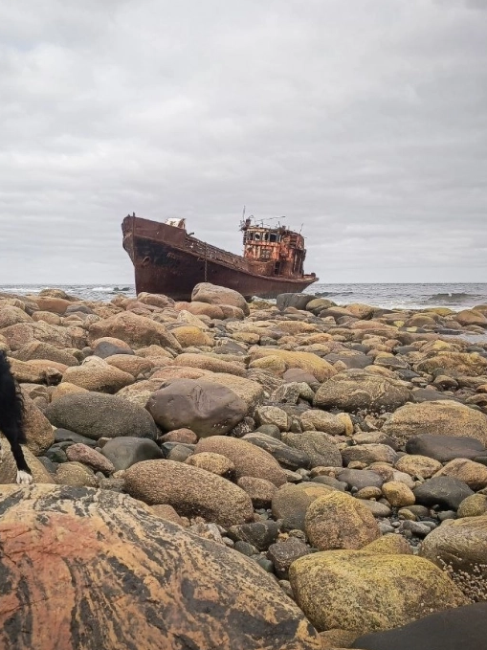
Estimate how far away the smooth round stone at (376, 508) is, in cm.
483.6
